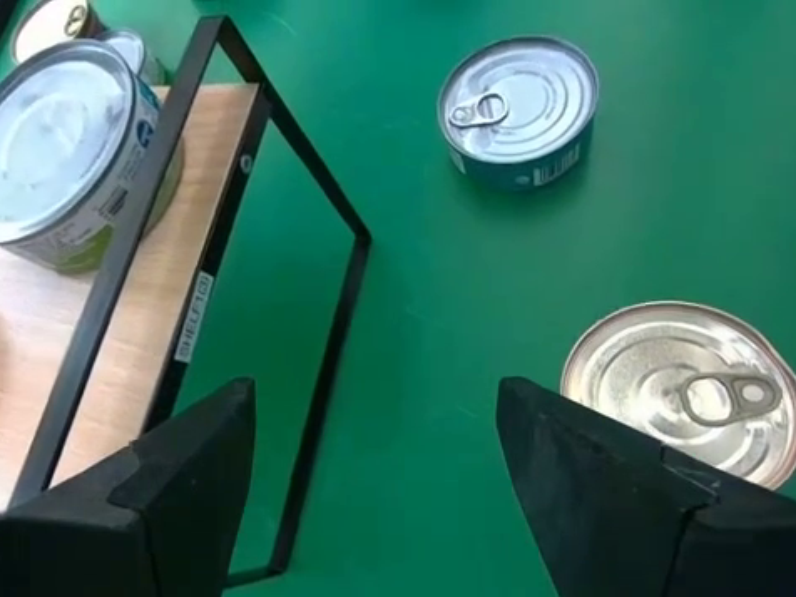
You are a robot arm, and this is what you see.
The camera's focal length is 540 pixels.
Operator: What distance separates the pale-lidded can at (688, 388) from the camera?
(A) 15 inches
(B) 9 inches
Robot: B
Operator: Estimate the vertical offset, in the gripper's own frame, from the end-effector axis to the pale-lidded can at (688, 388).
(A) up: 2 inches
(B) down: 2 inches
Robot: B
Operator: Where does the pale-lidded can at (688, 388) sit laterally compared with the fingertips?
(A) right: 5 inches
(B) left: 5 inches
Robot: A
